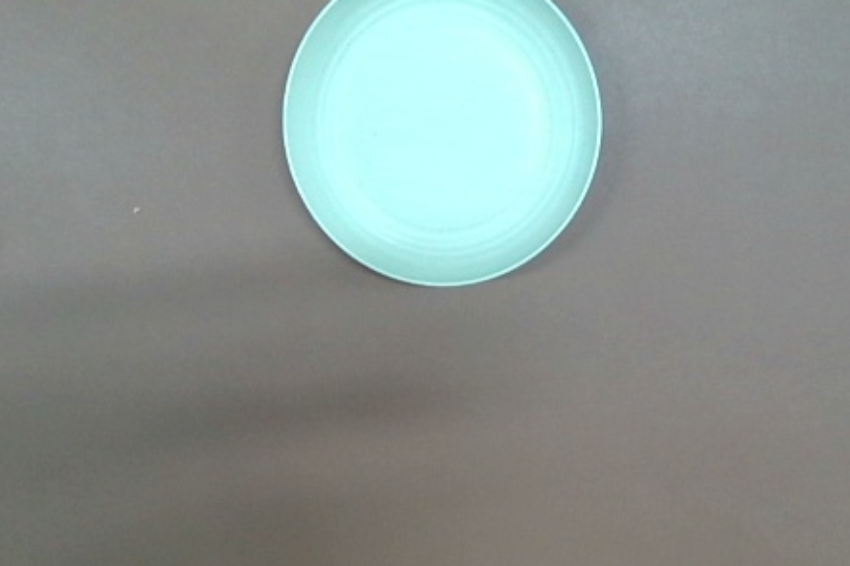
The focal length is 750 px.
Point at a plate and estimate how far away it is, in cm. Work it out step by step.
Position in the image: (442, 110)
Edges: (284, 120), (601, 120)
Apparent size = 601 − 284 = 317 px
True size ≈ 22.2 cm
Depth = focal length × true size / apparent size = 750 × 22.2 / 317 = 52.5 cm
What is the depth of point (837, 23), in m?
0.517
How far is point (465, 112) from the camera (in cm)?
53.2
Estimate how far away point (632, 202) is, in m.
0.551
